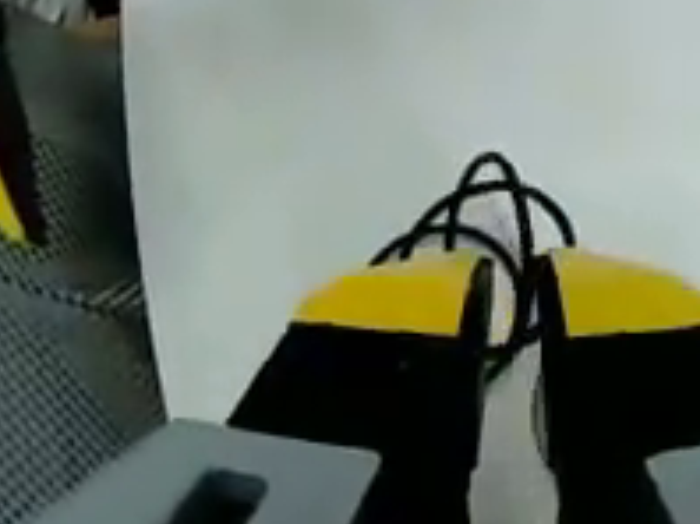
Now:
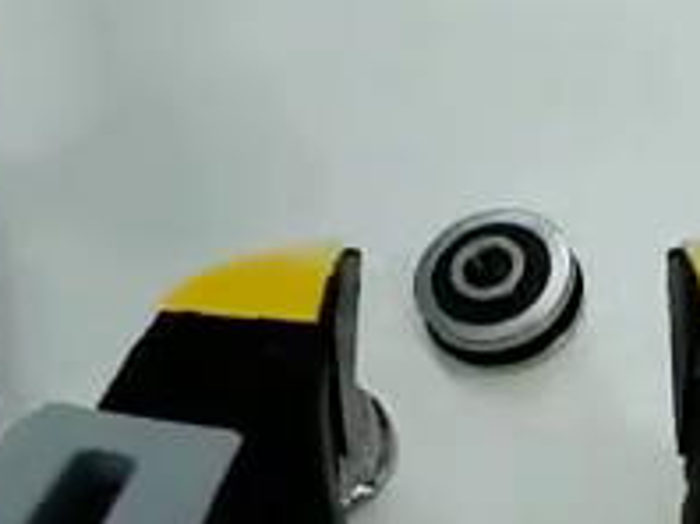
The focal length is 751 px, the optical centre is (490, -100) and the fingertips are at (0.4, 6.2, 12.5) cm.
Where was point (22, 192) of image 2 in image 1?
[183, 85]
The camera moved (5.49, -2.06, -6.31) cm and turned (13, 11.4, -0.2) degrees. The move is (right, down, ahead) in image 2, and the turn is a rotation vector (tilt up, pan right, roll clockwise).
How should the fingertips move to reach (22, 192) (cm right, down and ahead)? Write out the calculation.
In image 1: (183, 85)
Lens distortion: too large to triangulate
Depth ≈ 26.7 cm
Right of the camera ≈ -20.7 cm
Down from the camera ≈ 12.9 cm
From the fingertips = (right, down, depth) - fingertips = (-20.7, 12.9, 26.7) - (0.4, 6.2, 12.5) = (-21.1, 6.7, 14.2) cm
Would closing now pinch that exact spot? no
